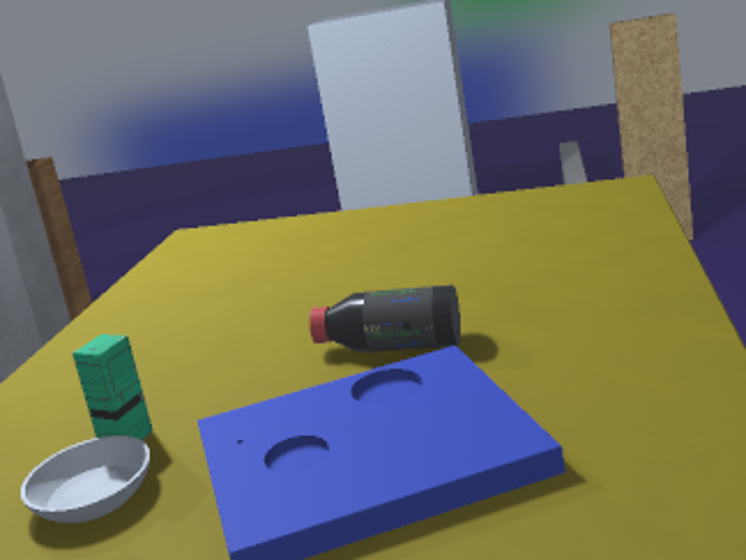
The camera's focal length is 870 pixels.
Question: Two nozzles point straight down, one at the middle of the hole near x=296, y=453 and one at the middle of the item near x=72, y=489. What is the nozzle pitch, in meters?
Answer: ~0.146 m

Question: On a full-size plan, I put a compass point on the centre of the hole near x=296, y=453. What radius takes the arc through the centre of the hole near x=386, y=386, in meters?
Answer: ~0.094 m

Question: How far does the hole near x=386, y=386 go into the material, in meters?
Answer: ~0.008 m

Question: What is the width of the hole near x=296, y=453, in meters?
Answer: ~0.043 m

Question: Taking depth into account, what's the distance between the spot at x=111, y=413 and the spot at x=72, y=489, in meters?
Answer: ~0.058 m

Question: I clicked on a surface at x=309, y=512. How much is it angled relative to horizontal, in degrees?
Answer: ~1 deg

